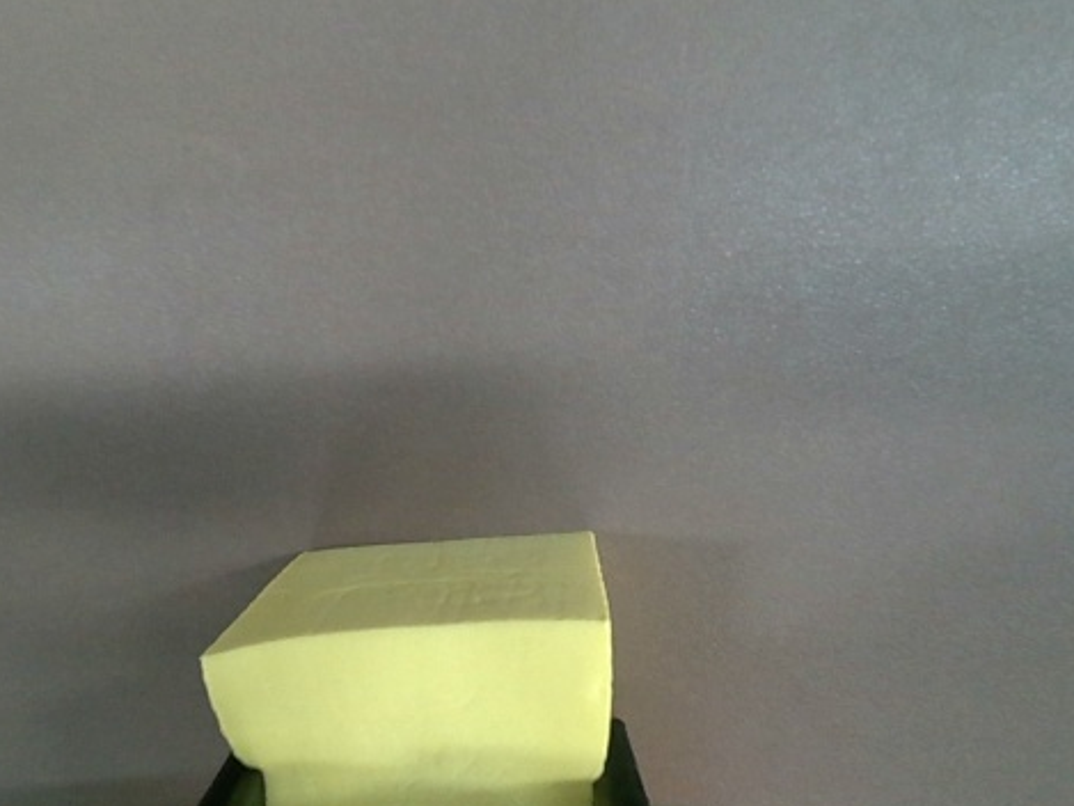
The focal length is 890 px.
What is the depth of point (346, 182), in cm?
18.1
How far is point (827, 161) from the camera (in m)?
0.172
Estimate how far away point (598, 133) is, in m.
0.175
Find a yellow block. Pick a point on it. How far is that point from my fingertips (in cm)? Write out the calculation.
Where the fingertips would meet: at (434, 761), depth ≈ 16.4 cm
Yellow block: at (413, 692), depth ≈ 13.3 cm
Forward = object depth - fingertip depth = 13.3 - 16.4 = -3.1 cm
Right of the fingertips ≈ -0.1 cm
Down from the fingertips ≈ -2.2 cm
Distance = √(forward² + right² + down²) = √((-3.1)² + (-0.1)² + (-2.2)²) = 3.8 cm
